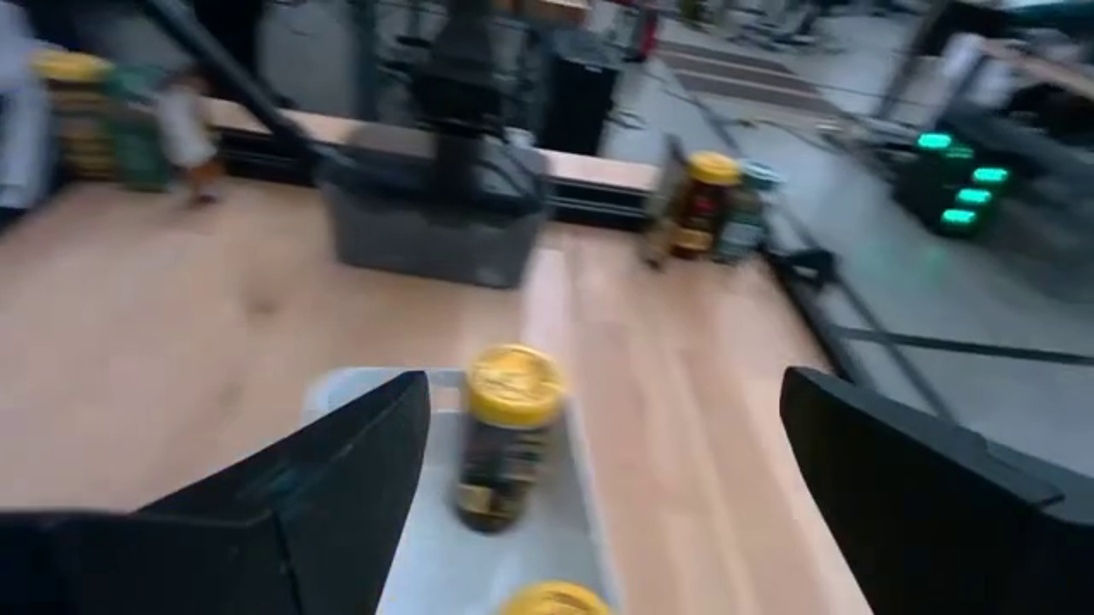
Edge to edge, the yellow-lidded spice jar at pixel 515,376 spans 4 centimeters.
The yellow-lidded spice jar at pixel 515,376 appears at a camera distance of 28 centimeters.
